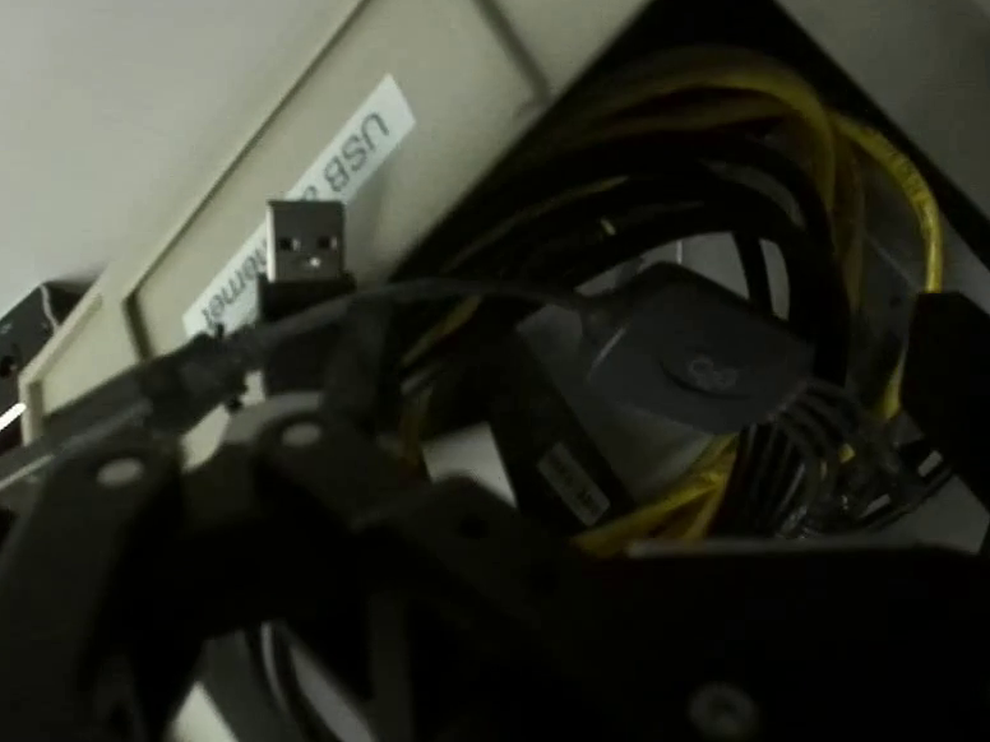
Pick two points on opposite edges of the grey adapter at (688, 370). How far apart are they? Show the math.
Physical size ~ 3.1 cm
Edge pixels: (671, 420), (718, 284)
Size in the image = sqrt((718 - 671)**2 + (420 - 284)**2) = 144 px
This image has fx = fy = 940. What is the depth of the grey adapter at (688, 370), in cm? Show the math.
Depth = focal length * physical size / size in the image = 940 * 3.1 / 144 = 20.2 cm
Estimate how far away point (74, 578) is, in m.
0.087
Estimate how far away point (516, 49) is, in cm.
16.8
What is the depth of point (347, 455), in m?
0.105
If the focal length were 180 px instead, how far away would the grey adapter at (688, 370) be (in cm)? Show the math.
Depth = focal length * physical size / size in the image = 180 * 3.1 / 144 = 3.9 cm
